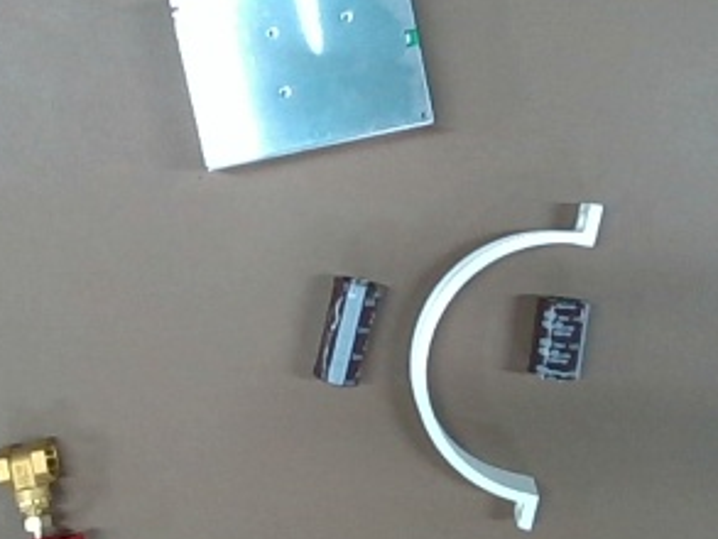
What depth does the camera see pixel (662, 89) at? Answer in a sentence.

It's about 579 millimetres away.

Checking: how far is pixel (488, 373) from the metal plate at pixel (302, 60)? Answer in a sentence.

My estimate is 222 millimetres.

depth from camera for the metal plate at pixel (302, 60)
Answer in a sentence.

I'd say 527 millimetres.

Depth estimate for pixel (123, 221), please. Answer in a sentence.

It's 569 millimetres away.

